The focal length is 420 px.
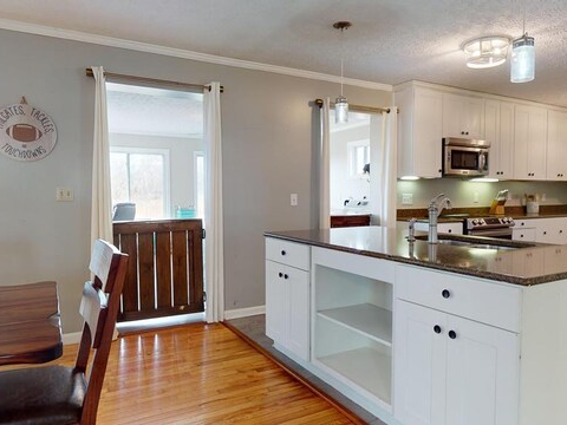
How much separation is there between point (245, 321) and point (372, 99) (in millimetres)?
2729

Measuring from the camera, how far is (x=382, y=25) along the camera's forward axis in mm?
3041

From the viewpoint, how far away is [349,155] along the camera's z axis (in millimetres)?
7041

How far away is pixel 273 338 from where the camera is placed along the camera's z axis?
9.97 feet

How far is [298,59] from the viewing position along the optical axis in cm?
387

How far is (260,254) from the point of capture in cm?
407

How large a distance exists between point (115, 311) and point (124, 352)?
2.06 meters

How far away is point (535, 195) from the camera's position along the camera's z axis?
20.1 ft

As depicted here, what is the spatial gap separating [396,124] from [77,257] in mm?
3377

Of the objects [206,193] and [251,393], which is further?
[206,193]

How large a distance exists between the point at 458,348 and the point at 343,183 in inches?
223

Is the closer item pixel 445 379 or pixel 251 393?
pixel 445 379

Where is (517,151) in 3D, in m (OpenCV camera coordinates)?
(3.00, -0.78, 5.35)

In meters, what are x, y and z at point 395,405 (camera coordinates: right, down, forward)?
(0.52, 0.91, 1.97)

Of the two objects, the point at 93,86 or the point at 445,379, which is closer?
the point at 445,379

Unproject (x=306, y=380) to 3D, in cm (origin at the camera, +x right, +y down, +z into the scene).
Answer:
(14, 103, 258)

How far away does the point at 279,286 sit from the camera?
2923 mm

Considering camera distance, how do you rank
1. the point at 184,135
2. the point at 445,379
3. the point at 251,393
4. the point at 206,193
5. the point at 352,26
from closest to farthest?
1. the point at 445,379
2. the point at 251,393
3. the point at 352,26
4. the point at 206,193
5. the point at 184,135

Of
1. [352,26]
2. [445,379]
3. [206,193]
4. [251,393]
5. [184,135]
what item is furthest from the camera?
[184,135]

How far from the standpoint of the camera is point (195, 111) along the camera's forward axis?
20.7 ft

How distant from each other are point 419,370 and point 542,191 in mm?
5563

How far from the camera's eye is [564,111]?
18.9 feet

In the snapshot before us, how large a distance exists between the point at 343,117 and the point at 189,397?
2.12m
